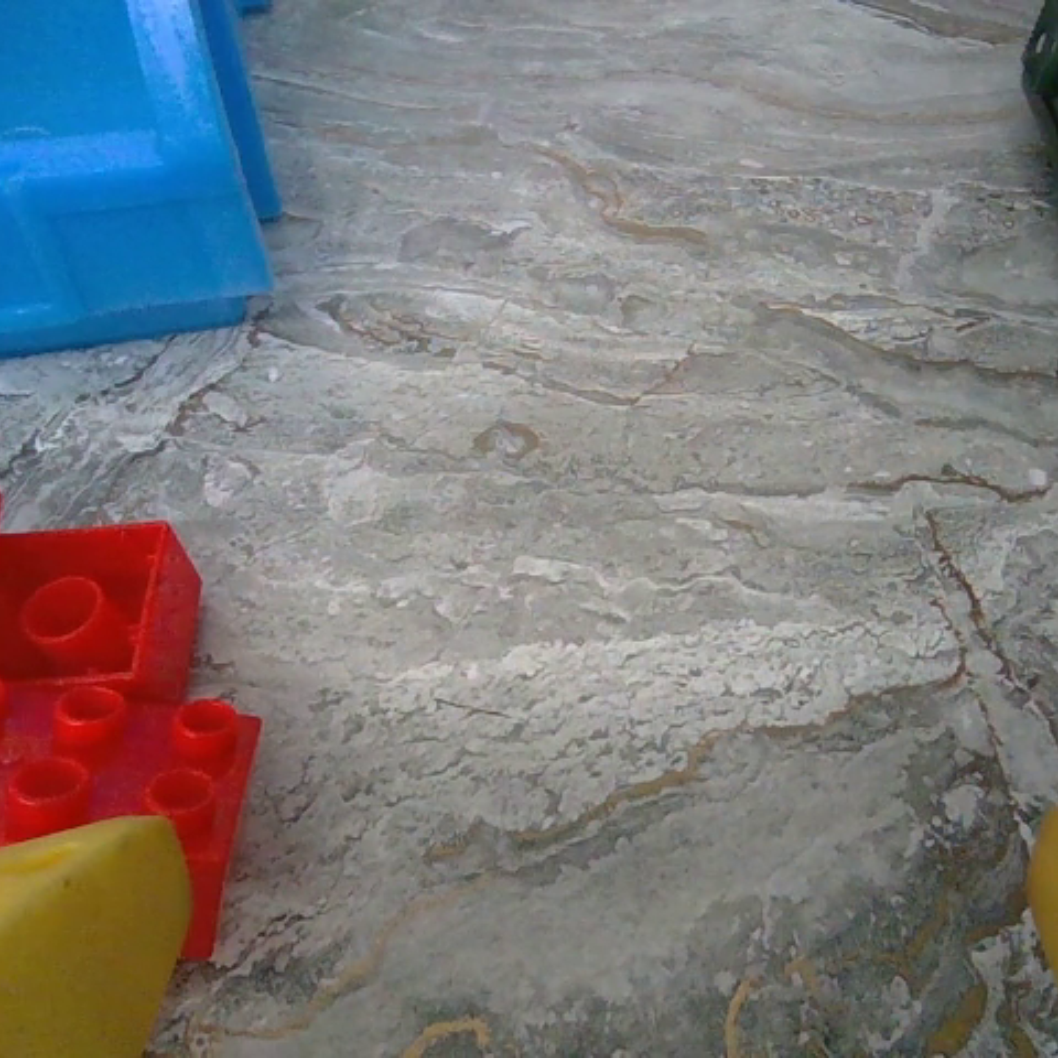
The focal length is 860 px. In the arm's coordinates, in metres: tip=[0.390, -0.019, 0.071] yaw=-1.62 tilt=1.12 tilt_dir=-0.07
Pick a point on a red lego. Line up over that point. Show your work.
Red lego: at (42, 666)
Going straight down, the gripper lands at: (599, 969)
Error right in the image ≈ -0.091 m
Error up in the image ≈ 0.041 m
Image right, in the arm's axes = (cos(yaw), sin(yaw)) = (cos(-1.62), sin(-1.62)) = (-0.049, -0.999)
Image up, in the arm's axes = (-sin(yaw), cos(yaw)) = (0.999, -0.049)
Move = error right × image right + error up × image up = -0.091 × (-0.049, -0.999) + 0.041 × (0.999, -0.049) = (0.045, 0.089) m
Goal = tip + move = (0.390, -0.019) + (0.045, 0.089) = (0.435, 0.070) m
Distance to move = √(0.045² + 0.089²) = 0.100 m
Lined up to begin with (within 0.02 m)? 0.100 ≥ 0.02, so no
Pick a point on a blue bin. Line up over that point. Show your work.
Blue bin: at (82, 175)
Going straight down, the gripper lands at: (599, 969)
Error right in the image ≈ -0.099 m
Error up in the image ≈ 0.125 m
Image right, in the arm's axes = (cos(yaw), sin(yaw)) = (cos(-1.62), sin(-1.62)) = (-0.049, -0.999)
Image up, in the arm's axes = (-sin(yaw), cos(yaw)) = (0.999, -0.049)
Move = error right × image right + error up × image up = -0.099 × (-0.049, -0.999) + 0.125 × (0.999, -0.049) = (0.130, 0.093) m
Goal = tip + move = (0.390, -0.019) + (0.130, 0.093) = (0.520, 0.074) m
Distance to move = √(0.130² + 0.093²) = 0.160 m
Lined up to begin with (within 0.02 m)? 0.160 ≥ 0.02, so no
